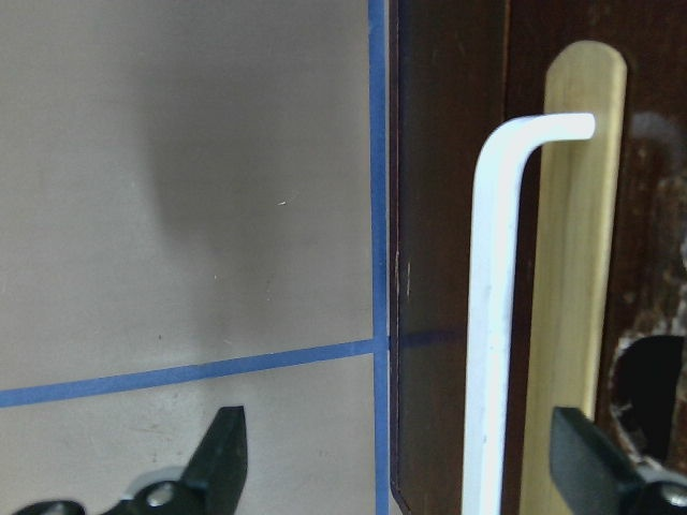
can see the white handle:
Y
